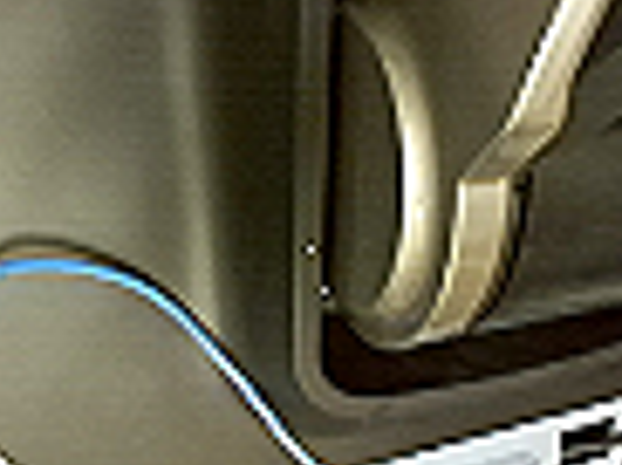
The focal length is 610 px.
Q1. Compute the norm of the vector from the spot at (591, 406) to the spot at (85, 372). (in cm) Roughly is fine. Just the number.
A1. 27

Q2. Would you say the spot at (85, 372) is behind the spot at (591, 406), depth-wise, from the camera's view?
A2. No.

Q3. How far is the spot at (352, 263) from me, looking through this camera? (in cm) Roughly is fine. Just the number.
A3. 21

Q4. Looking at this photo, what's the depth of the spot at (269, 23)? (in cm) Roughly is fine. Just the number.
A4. 20

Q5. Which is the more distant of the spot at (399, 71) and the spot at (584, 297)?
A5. spot at (584, 297)

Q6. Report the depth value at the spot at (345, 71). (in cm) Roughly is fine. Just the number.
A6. 19

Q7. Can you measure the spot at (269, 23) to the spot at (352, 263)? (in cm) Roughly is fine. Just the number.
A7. 8

